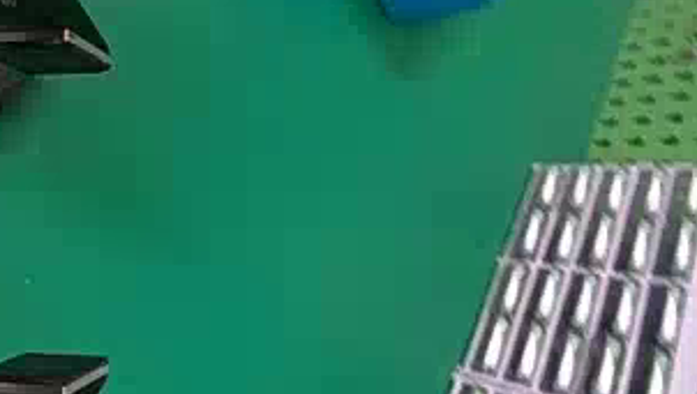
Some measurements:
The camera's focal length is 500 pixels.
Q: Order the spot at pixel (x=238, y=284) and the spot at pixel (x=675, y=268) by distance to the camera: which is closest?
A: The spot at pixel (x=238, y=284)
Q: For this image, is the camera closer to the spot at pixel (x=441, y=67) or not, when compared with the spot at pixel (x=289, y=243)?
A: No
Q: How far is the spot at pixel (x=261, y=355) from me, looking through this camera in cm?
A: 39.2 cm
Q: In this picture, how far from the camera is the spot at pixel (x=642, y=236) in cm?
A: 58.6 cm
